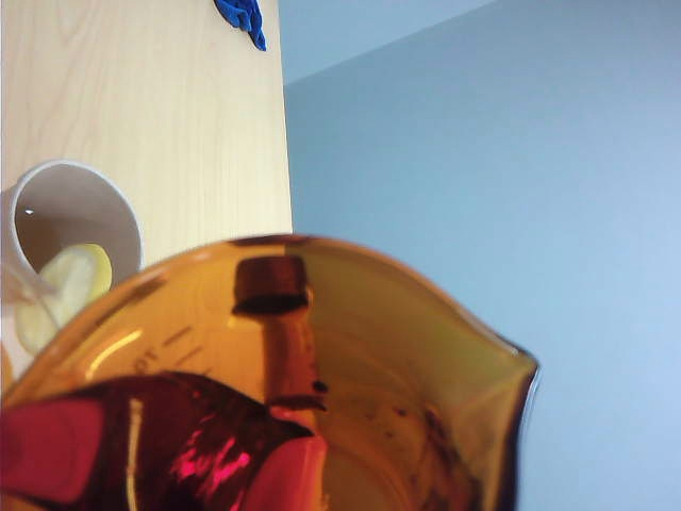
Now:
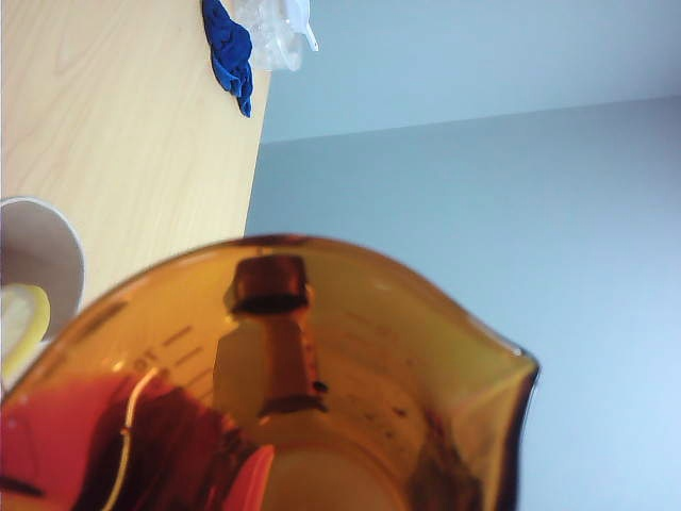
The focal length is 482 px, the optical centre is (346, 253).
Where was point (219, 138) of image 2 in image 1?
[241, 79]
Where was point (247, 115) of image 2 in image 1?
[263, 48]
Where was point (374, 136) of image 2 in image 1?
[400, 46]
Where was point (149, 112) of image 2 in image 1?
[164, 64]
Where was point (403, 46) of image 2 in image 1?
out of view
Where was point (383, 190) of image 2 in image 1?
[421, 101]
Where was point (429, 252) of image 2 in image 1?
[481, 156]
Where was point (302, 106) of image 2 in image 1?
[319, 33]
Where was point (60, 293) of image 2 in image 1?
[117, 248]
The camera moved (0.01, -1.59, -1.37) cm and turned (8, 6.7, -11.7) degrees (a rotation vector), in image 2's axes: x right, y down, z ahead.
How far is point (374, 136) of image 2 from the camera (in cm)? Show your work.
Match in image 1: (400, 46)
Lens distortion: small
Corrected for the turn = (400, 46) rotated by (-8, -6.7, 11.7) degrees = (374, 132)
Shift in y = 132 − 136 = -4 px, too small to triangulate
Depth ≈ 233.0 cm
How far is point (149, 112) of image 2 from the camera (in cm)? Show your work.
Match in image 1: (164, 64)
Lens distortion: small
Corrected for the turn = (164, 64) rotated by (-8, -6.7, 11.7) degrees = (144, 93)
Shift in y = 93 − 112 = -19 px
Pixels from centre = 93 − 253 = -160 px
Depth = (focal length × move down − pixels from centre × move ahead) ÷ shift = (482 × (-1.59) − (-160) × (-1.37)) ÷ (-19) = (-766.38 − 219.2) ÷ (-19) = -985.58 ÷ (-19) = 51.9 cm
